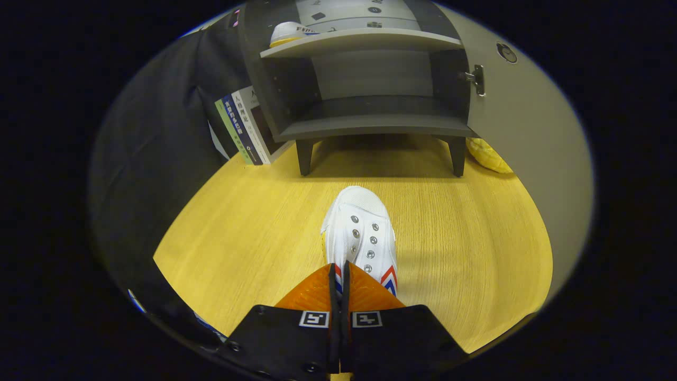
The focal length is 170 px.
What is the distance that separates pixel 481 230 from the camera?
0.662 ft

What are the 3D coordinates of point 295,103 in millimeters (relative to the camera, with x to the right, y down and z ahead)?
(-101, -226, 306)

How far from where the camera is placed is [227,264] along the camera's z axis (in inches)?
8.96

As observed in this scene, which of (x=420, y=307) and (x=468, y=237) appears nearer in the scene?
(x=420, y=307)

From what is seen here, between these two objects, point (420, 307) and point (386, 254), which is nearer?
point (420, 307)

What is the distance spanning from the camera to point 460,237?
204 mm

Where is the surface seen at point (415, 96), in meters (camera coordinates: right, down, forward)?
(0.194, -0.314, 0.362)

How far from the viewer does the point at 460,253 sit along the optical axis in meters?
0.189

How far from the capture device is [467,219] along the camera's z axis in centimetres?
22.0

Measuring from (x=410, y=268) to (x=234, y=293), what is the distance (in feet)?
0.876

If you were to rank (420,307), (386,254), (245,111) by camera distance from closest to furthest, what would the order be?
1. (420,307)
2. (386,254)
3. (245,111)

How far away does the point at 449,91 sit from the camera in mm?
247

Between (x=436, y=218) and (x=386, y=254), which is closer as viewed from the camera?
(x=386, y=254)

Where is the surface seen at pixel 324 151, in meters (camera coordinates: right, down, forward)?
(-0.047, -0.127, 0.406)

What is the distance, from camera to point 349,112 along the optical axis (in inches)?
11.70

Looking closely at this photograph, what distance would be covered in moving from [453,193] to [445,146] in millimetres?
175

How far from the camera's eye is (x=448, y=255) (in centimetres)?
19.1

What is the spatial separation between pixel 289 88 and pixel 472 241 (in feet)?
1.471

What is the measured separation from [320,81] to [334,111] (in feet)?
0.647

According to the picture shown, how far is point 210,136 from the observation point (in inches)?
26.24

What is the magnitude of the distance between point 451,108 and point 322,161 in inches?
12.51

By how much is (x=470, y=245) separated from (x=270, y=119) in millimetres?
389

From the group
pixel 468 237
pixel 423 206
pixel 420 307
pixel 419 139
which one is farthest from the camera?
pixel 419 139
